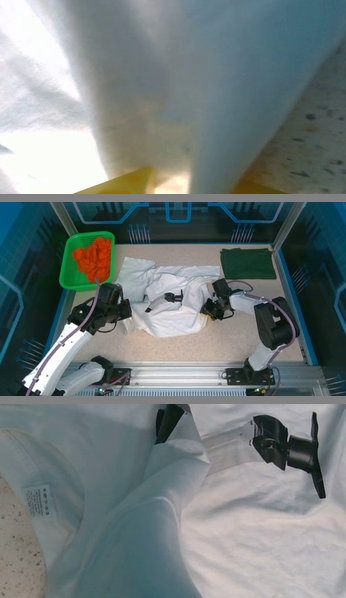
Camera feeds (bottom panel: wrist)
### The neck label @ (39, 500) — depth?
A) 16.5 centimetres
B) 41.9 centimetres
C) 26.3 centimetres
C

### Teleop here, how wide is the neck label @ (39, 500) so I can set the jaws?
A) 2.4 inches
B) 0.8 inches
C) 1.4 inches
B

